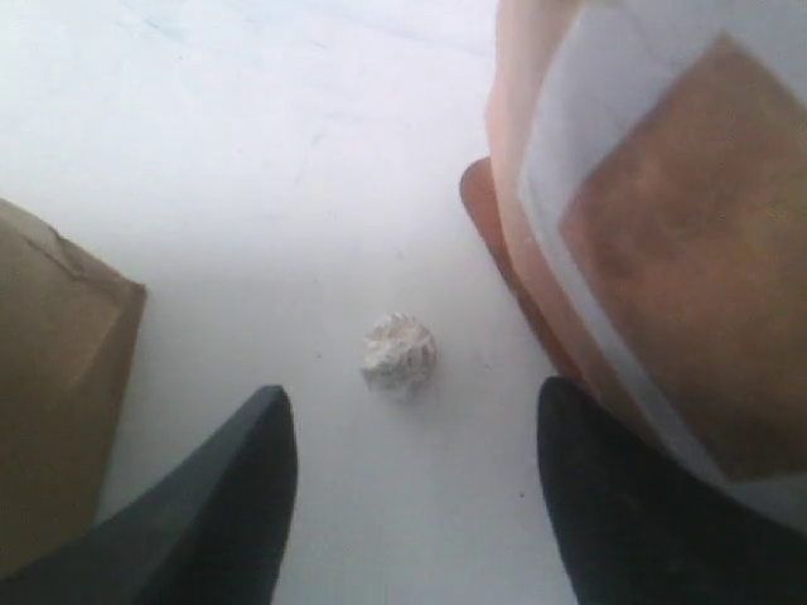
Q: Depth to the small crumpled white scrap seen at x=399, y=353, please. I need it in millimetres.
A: 149 mm
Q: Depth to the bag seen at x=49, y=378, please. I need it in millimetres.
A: 141 mm
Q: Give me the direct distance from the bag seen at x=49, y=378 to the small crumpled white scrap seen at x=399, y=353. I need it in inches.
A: 3.1 in
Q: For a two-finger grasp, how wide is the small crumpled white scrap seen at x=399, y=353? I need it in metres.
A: 0.018 m
